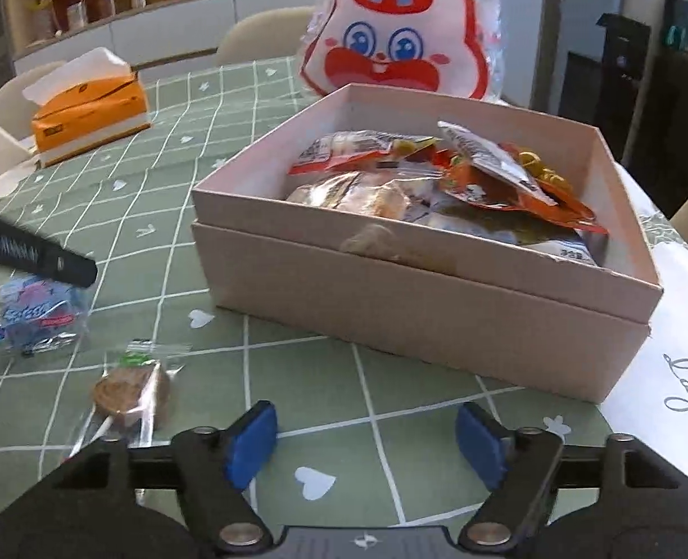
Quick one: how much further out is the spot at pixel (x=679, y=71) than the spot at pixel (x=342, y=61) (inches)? Around 38.0 in
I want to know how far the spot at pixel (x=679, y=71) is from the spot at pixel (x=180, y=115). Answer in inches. Around 86.3 in
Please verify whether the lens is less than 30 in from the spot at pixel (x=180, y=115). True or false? True
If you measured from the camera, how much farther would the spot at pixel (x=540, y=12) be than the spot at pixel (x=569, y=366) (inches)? Around 87.2 in
